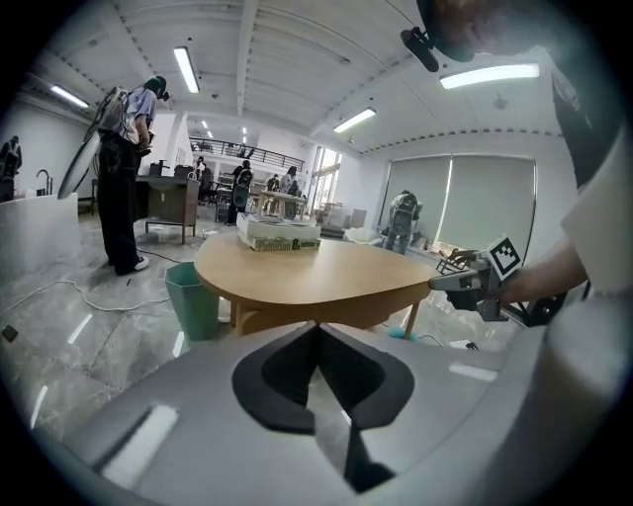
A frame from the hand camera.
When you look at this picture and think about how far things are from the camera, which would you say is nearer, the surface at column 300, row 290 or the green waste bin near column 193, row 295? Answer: That would be the surface at column 300, row 290.
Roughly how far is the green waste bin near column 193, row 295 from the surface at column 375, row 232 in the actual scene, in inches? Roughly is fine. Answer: Estimated: 143 in.
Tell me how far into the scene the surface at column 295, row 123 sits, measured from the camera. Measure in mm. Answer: I'd estimate 3272 mm.
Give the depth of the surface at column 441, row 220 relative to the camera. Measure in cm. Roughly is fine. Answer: It's about 258 cm away.
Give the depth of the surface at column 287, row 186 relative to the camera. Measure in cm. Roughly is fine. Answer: About 325 cm from the camera.
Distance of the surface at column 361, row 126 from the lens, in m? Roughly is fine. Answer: About 2.92 m from the camera.
